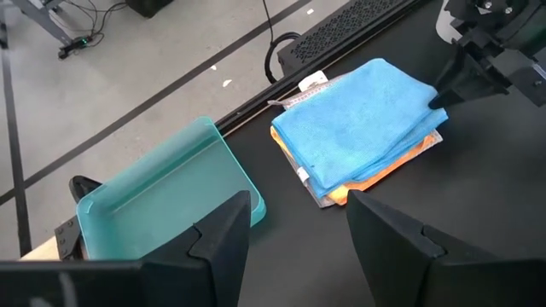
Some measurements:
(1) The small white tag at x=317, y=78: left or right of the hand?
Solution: Right.
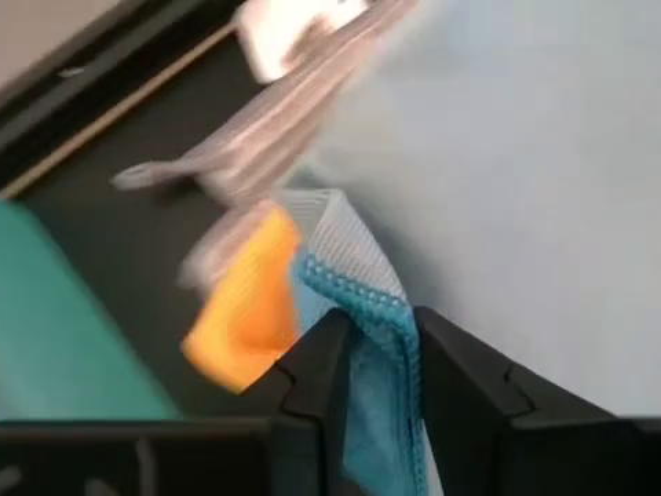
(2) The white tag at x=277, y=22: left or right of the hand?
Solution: Left.
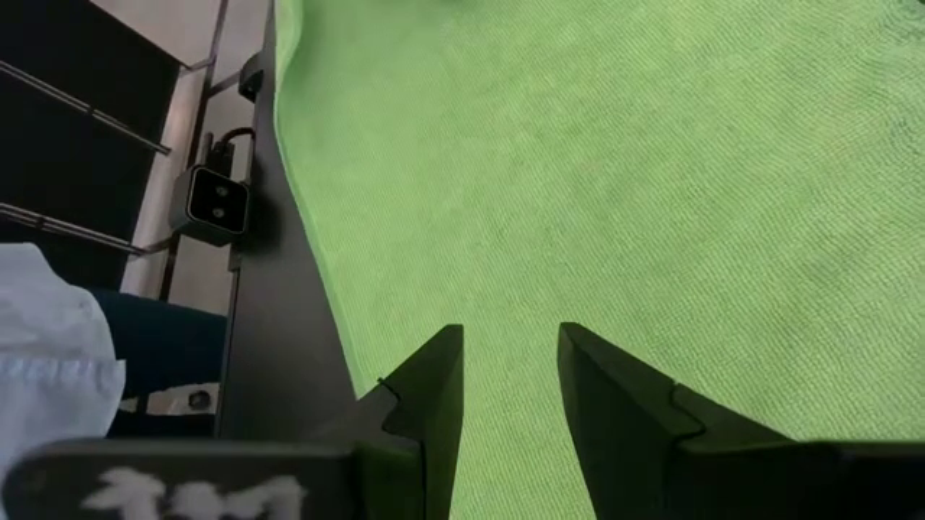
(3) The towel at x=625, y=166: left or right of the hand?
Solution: Right.
